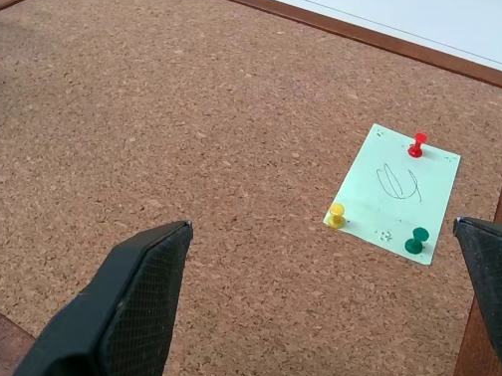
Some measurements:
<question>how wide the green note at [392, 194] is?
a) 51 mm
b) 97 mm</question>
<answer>a)</answer>
